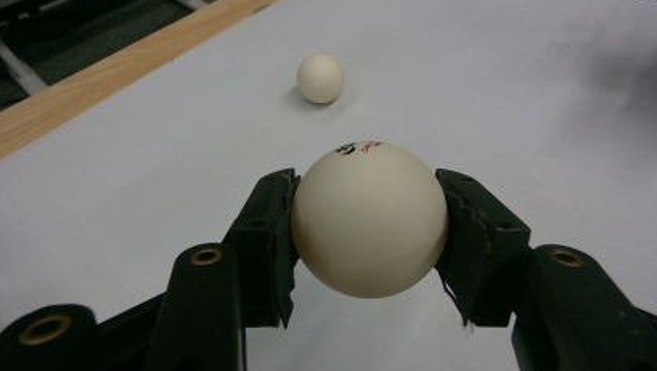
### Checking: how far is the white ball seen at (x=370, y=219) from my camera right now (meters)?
0.068 metres

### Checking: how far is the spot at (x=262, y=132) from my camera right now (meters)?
0.287 metres

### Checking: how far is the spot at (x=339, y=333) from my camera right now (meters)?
0.193 metres

